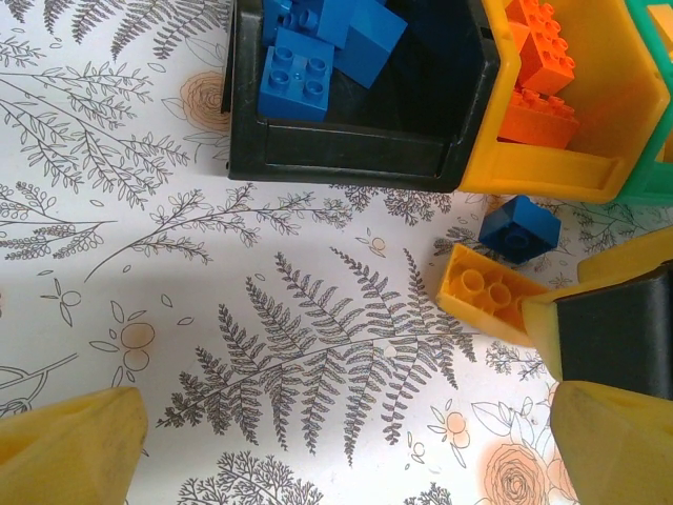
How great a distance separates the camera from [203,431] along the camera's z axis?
16.7 cm

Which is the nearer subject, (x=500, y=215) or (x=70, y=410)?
(x=70, y=410)

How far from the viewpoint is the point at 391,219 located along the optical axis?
23.4cm

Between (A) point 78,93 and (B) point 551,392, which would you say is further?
(B) point 551,392

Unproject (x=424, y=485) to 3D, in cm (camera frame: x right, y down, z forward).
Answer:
(3.9, 10.8, 18.9)

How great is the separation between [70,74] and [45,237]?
87 mm

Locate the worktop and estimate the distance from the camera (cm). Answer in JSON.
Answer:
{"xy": [158, 263], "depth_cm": 18.3}

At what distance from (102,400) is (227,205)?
13.3cm

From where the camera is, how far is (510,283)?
219 millimetres

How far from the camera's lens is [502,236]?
0.240 meters

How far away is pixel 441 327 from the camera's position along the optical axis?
22.1 centimetres

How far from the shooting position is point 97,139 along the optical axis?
0.193 m

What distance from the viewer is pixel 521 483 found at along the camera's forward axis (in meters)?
0.206

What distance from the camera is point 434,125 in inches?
8.75

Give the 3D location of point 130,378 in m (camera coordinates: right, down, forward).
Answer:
(-0.085, 0.051, 0.165)

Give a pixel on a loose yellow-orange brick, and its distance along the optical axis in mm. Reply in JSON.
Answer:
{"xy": [489, 293], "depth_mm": 213}

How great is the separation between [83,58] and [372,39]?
0.151m

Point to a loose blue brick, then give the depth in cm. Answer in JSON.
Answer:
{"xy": [518, 228], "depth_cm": 23.0}

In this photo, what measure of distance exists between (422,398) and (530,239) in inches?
4.29

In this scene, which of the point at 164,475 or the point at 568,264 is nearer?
the point at 164,475
